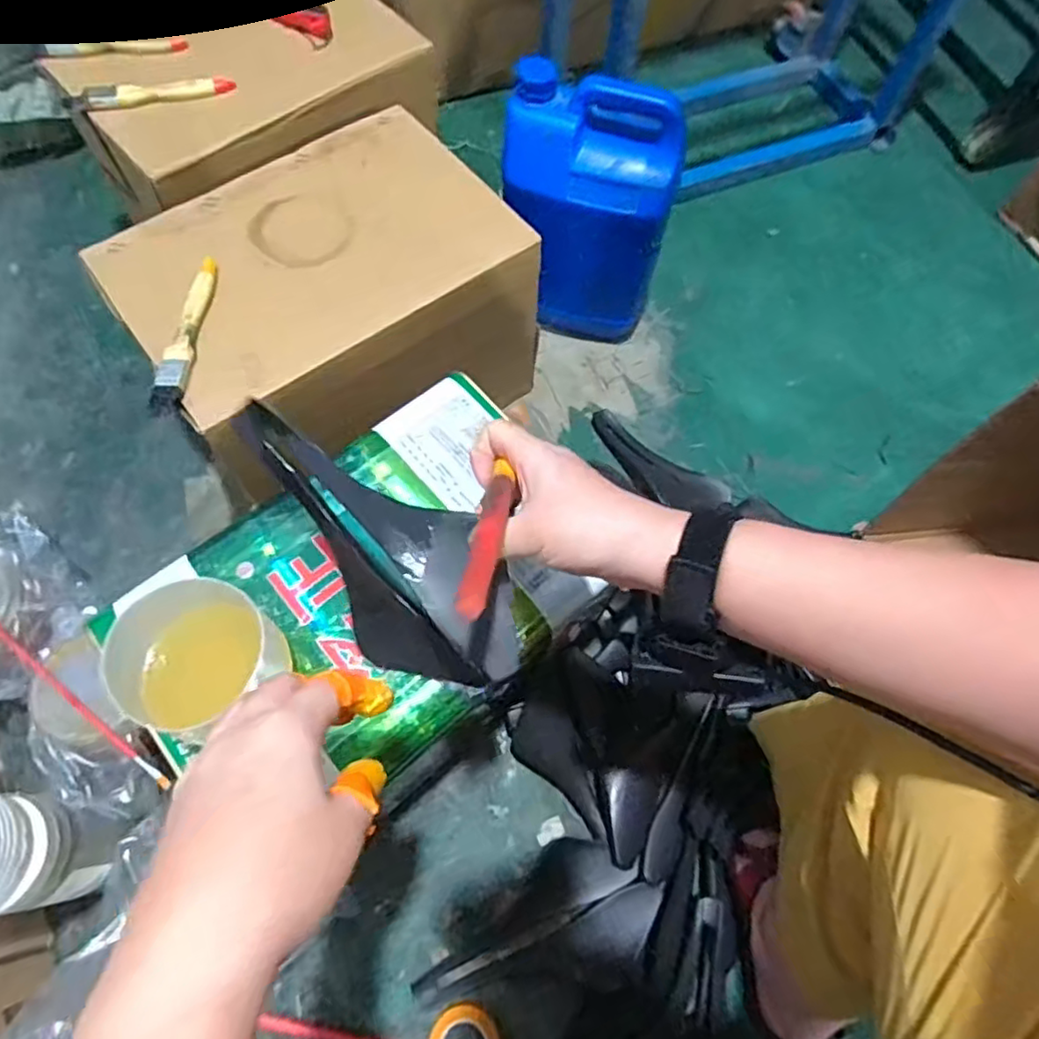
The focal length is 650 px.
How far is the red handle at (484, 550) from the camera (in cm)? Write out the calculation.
Edges: (510, 463), (466, 618)
True span ≈ 7.7 cm
Apparent span = √((510 - 466)² + (618 - 463)²) = 161 px
Depth = focal length × true span / apparent span = 650 × 7.7 / 161 = 31.1 cm
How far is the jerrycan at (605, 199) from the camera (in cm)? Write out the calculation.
Edges: (596, 73), (598, 342)
True span ≈ 31.3 cm
Apparent span = √((598 - 596)² + (342 - 73)²) = 269 px
Depth = focal length × true span / apparent span = 650 × 31.3 / 269 = 75.6 cm
